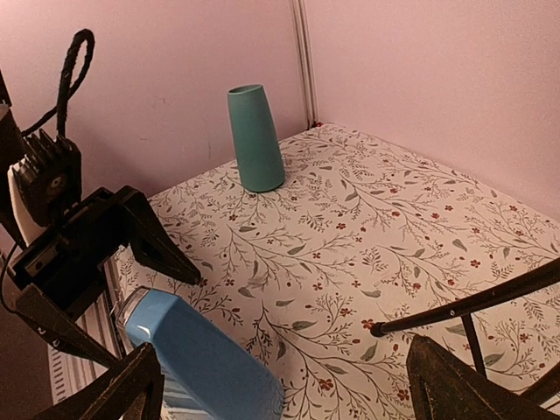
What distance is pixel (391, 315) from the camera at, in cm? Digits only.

35.2

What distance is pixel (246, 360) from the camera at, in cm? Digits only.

22.3

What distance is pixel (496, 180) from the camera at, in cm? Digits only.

52.3

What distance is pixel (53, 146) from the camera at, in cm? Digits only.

11.4

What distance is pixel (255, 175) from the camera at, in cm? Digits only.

61.1

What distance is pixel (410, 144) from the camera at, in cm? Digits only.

69.2

